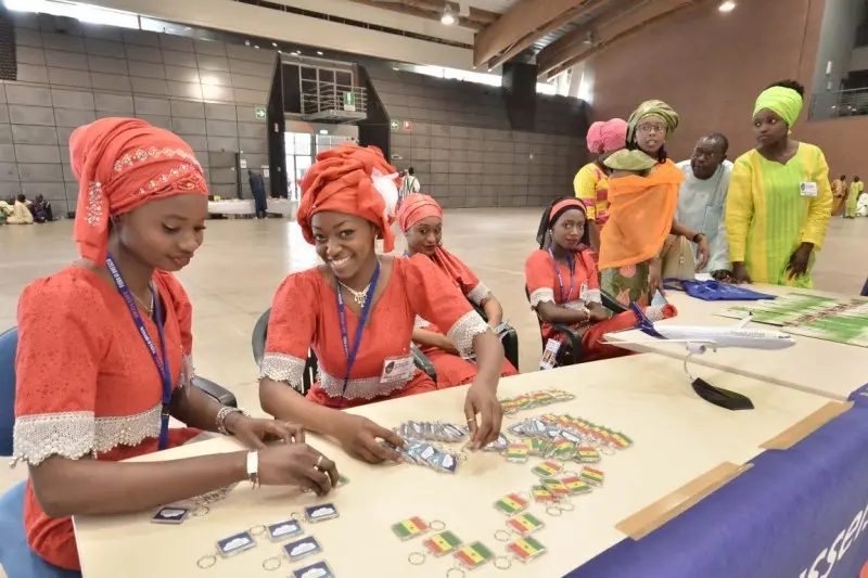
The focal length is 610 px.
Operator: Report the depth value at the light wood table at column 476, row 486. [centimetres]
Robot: about 105.1 cm
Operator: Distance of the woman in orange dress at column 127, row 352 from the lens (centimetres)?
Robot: about 113.7 cm
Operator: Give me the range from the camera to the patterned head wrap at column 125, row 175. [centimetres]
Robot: about 108.7 cm
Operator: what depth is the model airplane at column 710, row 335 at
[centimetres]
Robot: about 150.6 cm
